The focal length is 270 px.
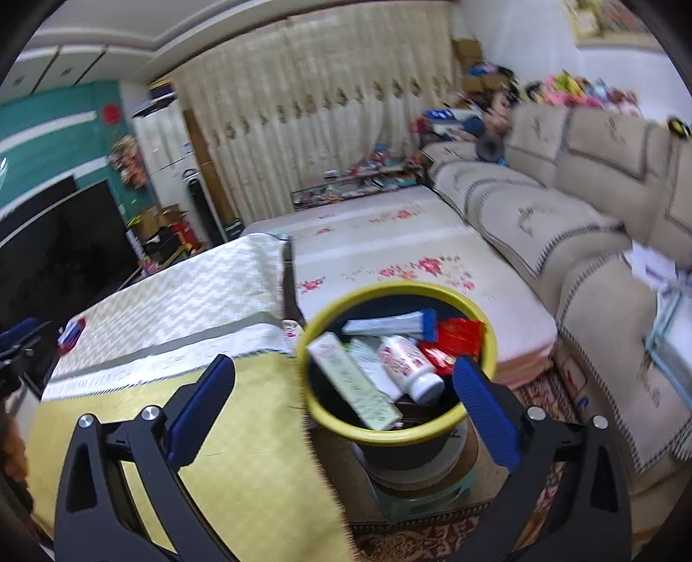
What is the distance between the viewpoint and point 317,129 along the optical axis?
2446 mm

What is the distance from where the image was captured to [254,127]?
2333mm

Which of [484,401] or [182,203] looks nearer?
[484,401]

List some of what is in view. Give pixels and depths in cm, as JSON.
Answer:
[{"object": "yellow-rimmed bin", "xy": [396, 363], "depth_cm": 29.3}, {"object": "red foil wrapper", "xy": [458, 340], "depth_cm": 28.4}, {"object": "long pale green carton", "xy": [353, 382], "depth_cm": 25.1}]

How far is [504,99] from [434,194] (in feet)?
3.633

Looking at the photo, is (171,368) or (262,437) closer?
(262,437)

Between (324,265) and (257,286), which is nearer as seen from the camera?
(257,286)

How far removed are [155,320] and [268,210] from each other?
266.6cm

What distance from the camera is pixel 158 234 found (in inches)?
71.35

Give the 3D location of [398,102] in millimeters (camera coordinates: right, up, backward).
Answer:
(572, 1857, -2221)

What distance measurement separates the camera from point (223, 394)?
3.68 inches

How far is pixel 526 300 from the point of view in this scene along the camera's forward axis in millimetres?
867

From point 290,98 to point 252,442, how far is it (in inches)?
114.58

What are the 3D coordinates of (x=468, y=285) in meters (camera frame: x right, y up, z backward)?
(0.529, -0.011, -1.039)

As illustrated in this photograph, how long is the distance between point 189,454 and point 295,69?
9.772ft

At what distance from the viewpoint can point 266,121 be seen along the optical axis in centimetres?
231.6

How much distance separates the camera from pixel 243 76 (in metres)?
1.989

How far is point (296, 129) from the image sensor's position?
2425mm
